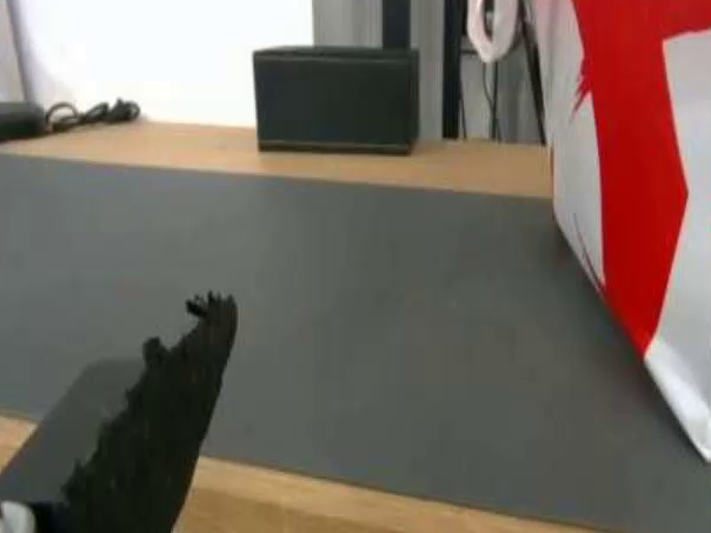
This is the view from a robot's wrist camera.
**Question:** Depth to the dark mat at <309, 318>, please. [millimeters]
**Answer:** 368 millimeters.

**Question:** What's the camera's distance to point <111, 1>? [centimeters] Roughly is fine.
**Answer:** 100 centimeters, roughly.

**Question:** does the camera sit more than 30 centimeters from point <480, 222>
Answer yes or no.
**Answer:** Yes

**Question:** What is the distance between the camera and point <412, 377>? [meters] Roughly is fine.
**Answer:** 0.30 meters from the camera.

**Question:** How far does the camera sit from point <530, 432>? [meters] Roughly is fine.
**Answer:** It's roughly 0.26 meters from the lens.

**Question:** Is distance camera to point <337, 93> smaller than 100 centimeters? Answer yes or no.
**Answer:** Yes

